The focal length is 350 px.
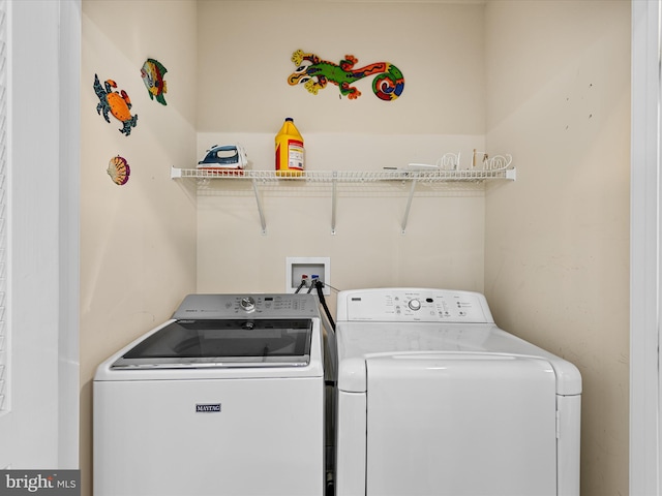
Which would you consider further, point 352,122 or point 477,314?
point 352,122

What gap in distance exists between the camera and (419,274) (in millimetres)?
2078

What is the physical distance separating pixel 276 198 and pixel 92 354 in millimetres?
1215

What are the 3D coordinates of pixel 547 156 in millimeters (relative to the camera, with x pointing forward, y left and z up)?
(1454, -899, 380)

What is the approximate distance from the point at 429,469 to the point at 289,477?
0.44m

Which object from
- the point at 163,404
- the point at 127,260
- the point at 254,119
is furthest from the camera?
the point at 254,119

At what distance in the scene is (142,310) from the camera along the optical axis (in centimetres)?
144

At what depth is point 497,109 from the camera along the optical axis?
6.26 ft

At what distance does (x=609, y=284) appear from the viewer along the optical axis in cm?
113

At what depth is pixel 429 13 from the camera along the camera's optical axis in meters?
2.05

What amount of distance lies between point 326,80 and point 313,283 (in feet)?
3.88

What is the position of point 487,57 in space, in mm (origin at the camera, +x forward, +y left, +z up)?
(2021, -904, 1100)

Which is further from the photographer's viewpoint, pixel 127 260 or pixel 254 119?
pixel 254 119

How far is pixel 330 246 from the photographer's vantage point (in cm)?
207

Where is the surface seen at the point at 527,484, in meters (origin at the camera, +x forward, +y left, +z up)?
(1.08, -0.60, -0.73)

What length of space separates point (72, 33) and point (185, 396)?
1.09m

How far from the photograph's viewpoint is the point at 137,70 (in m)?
1.39

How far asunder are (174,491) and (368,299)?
1.09m

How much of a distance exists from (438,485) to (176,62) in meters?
2.10

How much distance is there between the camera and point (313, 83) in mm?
2033

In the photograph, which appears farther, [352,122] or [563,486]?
[352,122]

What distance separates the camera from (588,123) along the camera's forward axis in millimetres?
1238

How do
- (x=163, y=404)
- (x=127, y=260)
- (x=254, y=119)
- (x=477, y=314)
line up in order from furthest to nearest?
(x=254, y=119), (x=477, y=314), (x=127, y=260), (x=163, y=404)
